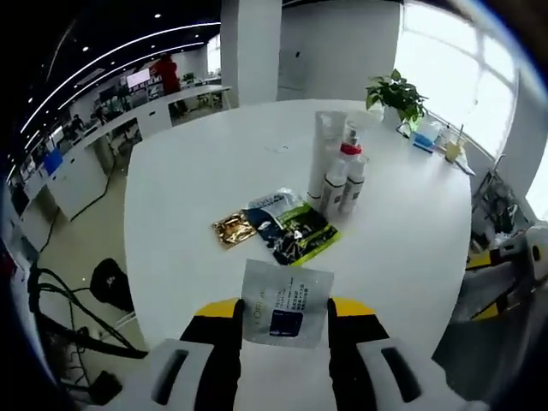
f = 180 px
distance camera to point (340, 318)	8 centimeters
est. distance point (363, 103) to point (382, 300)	166 centimeters
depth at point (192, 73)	308 centimeters
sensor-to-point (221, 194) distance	35 centimeters
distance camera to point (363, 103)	127 centimeters
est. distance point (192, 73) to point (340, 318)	531 centimeters
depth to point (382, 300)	21 centimeters
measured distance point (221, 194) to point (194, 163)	17 centimeters
